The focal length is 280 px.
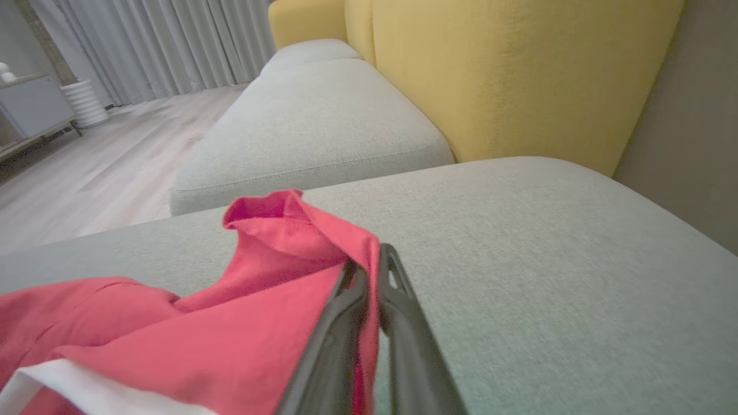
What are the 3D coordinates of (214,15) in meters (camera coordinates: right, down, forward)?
(-1.529, -2.121, 2.713)

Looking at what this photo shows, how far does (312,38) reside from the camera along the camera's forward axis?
2.264 m

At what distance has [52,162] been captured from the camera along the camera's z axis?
1803 mm

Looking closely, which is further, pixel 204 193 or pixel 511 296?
pixel 204 193

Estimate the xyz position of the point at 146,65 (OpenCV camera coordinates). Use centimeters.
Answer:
(-231.9, -171.6, 284.9)

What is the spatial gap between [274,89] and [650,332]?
0.994 meters

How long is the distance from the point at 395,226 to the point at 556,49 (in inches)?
14.49

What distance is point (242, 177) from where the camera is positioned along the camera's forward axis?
50.9 cm

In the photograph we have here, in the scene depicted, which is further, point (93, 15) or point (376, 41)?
point (93, 15)

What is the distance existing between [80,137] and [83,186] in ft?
4.201

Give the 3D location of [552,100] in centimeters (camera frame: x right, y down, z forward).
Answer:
(28.7, -20.5, 43.7)

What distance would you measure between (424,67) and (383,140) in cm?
29.2

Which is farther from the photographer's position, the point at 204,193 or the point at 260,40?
the point at 260,40

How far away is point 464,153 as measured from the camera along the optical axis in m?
0.557

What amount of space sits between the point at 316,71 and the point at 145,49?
2962 mm

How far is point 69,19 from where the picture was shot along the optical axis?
8.186 feet

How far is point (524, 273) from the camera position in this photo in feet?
0.716

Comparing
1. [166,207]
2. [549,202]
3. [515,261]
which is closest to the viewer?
[515,261]

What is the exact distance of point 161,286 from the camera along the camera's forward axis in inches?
9.44

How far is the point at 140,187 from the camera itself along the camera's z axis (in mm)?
1321

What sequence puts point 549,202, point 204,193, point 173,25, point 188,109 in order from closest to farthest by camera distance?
point 549,202
point 204,193
point 188,109
point 173,25

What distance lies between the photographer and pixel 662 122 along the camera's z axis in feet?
1.510

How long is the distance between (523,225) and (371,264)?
224mm
